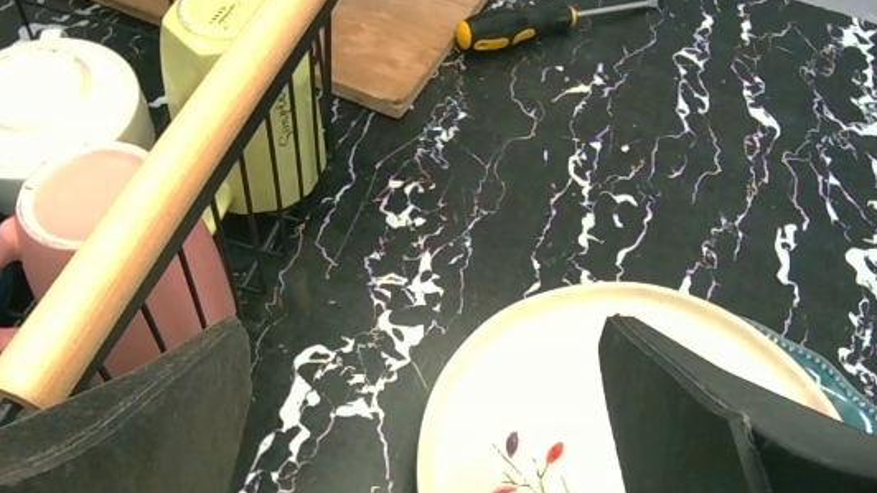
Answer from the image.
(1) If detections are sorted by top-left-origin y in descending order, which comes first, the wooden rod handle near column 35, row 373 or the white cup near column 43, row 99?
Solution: the wooden rod handle
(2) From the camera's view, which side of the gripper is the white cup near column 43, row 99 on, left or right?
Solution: left
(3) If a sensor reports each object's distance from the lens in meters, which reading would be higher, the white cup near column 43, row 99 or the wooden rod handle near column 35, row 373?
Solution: the white cup
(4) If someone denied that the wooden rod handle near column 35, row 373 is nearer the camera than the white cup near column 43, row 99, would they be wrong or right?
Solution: wrong
